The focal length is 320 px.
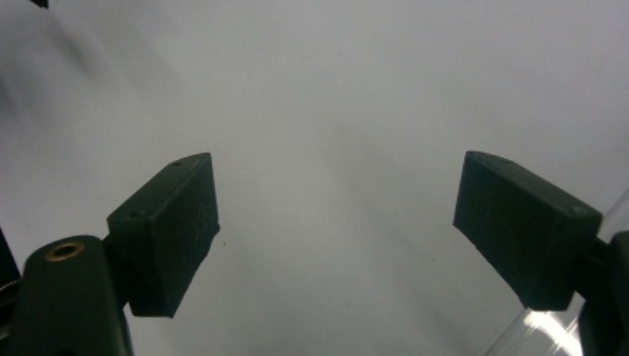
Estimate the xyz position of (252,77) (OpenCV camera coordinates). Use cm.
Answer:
(-4.2, -6.8, 21.9)

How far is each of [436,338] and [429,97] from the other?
0.128 m

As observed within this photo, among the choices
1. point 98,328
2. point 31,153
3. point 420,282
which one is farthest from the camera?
point 31,153

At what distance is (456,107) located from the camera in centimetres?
18.2

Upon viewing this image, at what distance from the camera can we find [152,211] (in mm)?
69

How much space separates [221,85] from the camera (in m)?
0.223

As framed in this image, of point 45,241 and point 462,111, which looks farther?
point 45,241

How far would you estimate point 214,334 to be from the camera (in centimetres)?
16.8

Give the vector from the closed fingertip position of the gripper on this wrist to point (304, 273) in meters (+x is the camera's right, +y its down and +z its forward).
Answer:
(-0.014, 0.044, 0.057)

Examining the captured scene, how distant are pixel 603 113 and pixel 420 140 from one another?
91 mm

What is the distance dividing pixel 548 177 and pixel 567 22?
0.097m

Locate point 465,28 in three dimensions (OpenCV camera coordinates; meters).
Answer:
(0.093, -0.092, 0.198)

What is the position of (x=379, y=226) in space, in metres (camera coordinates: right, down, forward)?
(0.034, 0.025, 0.169)

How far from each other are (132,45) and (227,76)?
98 mm

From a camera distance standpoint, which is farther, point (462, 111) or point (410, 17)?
point (410, 17)

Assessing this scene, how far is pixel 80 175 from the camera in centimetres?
22.3

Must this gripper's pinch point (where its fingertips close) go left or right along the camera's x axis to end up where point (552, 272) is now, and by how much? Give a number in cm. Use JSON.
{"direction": "right", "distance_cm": 4.4}

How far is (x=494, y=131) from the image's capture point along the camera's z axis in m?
0.173

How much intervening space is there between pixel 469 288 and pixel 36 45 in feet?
1.256

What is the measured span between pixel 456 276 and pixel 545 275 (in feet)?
0.285

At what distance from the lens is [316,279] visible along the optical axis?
0.547 feet

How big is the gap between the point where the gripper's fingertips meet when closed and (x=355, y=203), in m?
0.065

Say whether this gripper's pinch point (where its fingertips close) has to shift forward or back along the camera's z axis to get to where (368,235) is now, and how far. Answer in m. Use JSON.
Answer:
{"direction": "forward", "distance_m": 0.056}

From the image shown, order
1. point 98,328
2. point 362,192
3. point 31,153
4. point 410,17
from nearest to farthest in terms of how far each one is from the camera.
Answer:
point 98,328 < point 362,192 < point 410,17 < point 31,153

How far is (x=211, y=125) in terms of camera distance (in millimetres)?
213

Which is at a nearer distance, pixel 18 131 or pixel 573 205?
pixel 573 205

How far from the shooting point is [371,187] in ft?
0.580
